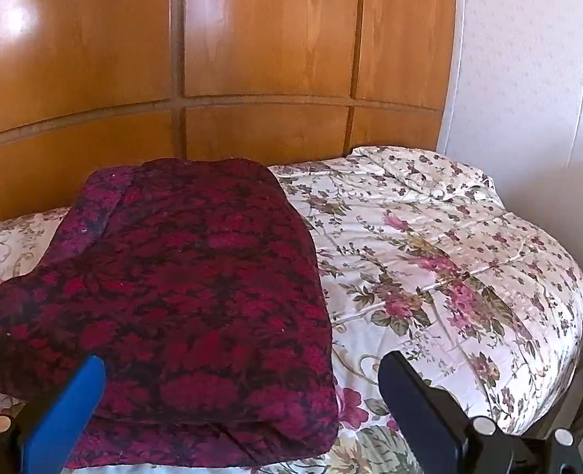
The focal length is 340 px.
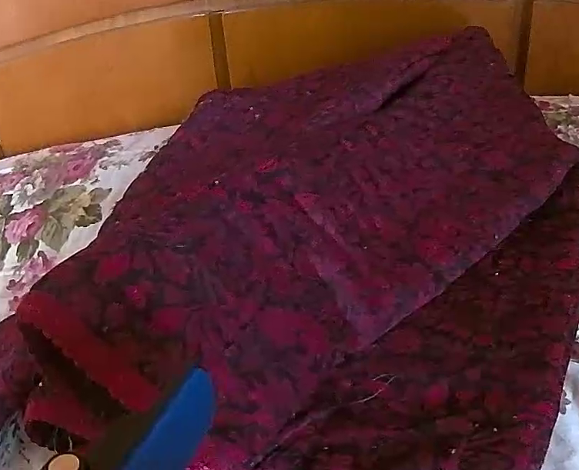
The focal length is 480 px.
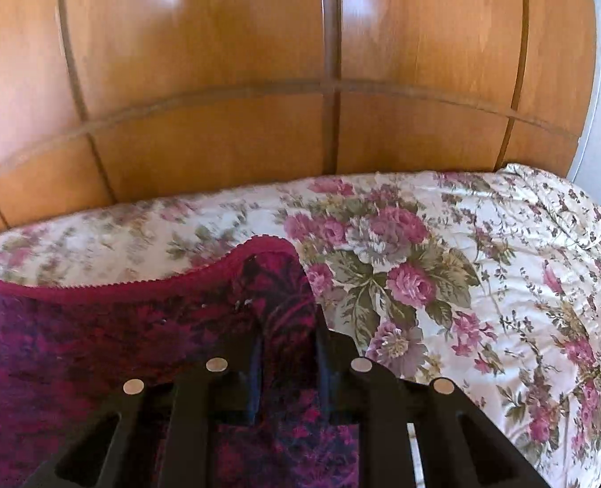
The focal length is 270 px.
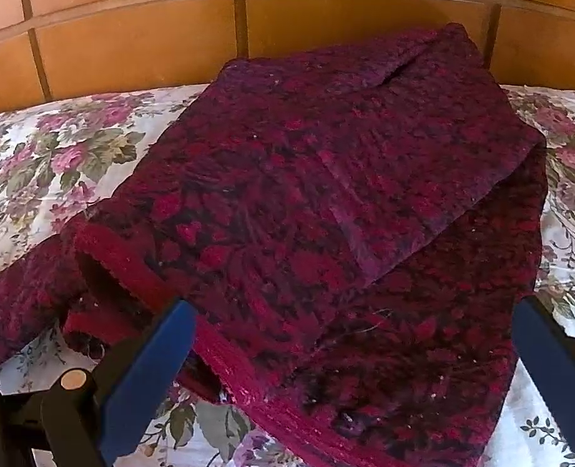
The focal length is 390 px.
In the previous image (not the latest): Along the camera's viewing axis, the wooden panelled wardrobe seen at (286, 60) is 30.1 cm out.
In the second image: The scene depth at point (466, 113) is 38.7 cm.
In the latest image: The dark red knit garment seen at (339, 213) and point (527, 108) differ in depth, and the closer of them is the dark red knit garment seen at (339, 213).
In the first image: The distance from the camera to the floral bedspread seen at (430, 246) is 48.5 cm.
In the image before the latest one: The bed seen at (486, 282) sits 26.6 cm from the camera.
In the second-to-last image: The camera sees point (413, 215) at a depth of 33.8 cm.
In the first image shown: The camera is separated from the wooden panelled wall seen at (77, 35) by 37.1 cm.
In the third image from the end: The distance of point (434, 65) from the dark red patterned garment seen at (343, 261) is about 25.6 cm.
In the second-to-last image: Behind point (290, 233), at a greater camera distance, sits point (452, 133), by 10.2 cm.
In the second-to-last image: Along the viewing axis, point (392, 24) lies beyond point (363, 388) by 20.3 cm.
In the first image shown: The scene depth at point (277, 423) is 13.5 cm.
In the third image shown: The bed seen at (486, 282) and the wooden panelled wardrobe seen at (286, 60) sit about 36.9 cm from each other.
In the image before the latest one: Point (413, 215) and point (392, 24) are 27.4 cm apart.
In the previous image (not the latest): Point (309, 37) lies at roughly 28.1 cm from the camera.
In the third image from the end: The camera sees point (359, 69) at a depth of 41.1 cm.
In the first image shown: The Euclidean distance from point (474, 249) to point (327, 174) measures 30.7 cm.
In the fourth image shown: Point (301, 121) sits 24.2 cm from the camera.
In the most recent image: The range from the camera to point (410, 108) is 33.8 cm.
